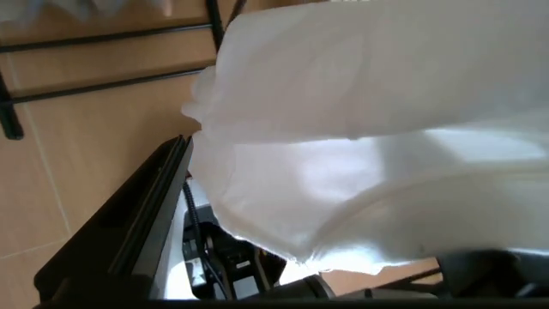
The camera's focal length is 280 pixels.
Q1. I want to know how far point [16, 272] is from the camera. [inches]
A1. The depth is 37.7 inches.

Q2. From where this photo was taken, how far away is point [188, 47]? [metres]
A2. Maybe 1.088 metres.

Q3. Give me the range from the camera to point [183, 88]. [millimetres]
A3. Approximately 1092 millimetres.

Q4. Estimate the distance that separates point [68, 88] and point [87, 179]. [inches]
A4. approx 12.9 inches

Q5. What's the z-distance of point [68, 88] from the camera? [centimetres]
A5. Close to 98.1 centimetres.

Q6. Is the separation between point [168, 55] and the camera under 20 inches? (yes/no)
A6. No

